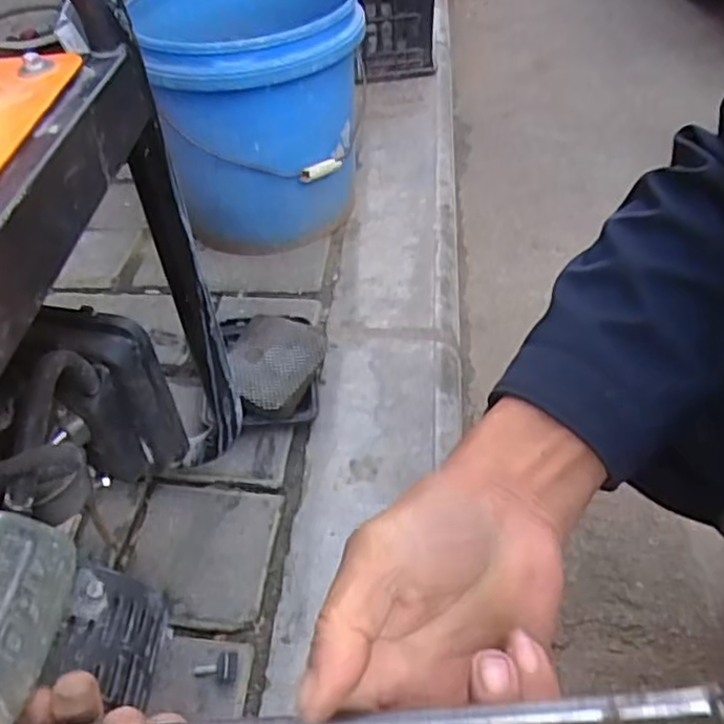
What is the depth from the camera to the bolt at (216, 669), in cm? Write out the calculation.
Opposite edges: (193, 669), (237, 669)
Physical size across the view ≈ 3.1 cm
Size in pixels = 237 − 193 = 44 px
Focal length ≈ 690 px
Distance from the camera = focal length × physical size ÷ size in pixels = 690 × 3.1 ÷ 44 = 48.6 cm
